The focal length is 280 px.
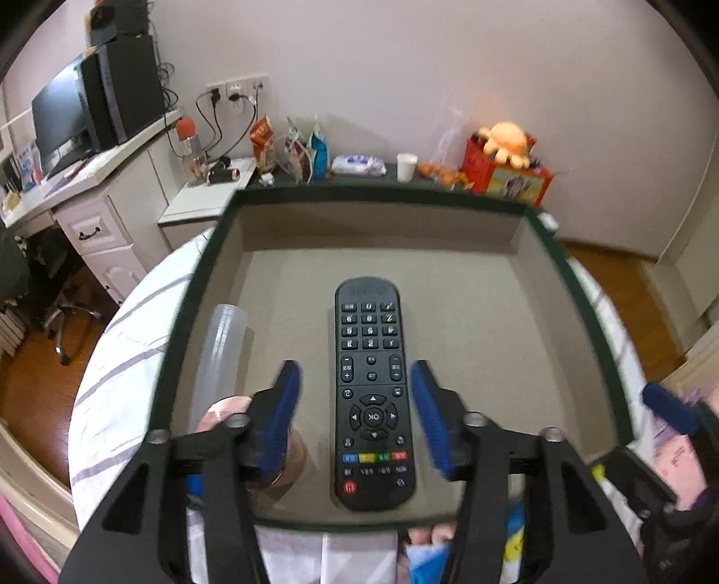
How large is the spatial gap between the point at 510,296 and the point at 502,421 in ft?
0.38

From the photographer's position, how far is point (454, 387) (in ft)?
0.56

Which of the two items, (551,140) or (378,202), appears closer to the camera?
(378,202)

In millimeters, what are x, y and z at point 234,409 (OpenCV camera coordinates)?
(-52, 51, 108)

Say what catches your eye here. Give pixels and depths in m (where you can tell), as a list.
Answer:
- black remote control (370, 391): 0.154 m
- clear plastic tube (223, 351)

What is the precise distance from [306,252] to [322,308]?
0.205ft

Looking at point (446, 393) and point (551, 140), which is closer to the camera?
point (446, 393)

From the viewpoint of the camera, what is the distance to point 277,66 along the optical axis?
69.2cm

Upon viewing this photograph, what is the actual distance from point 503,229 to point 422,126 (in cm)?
87.9

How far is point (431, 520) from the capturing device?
11.3 cm

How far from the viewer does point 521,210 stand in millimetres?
230

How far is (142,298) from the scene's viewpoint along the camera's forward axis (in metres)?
0.21

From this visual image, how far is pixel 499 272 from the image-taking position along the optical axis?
0.24 metres

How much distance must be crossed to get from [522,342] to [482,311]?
0.143 ft

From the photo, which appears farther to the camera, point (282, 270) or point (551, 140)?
point (551, 140)

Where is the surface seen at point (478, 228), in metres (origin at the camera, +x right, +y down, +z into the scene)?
(0.120, -0.064, 0.242)

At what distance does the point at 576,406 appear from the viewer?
14.7 cm

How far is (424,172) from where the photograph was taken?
957 millimetres
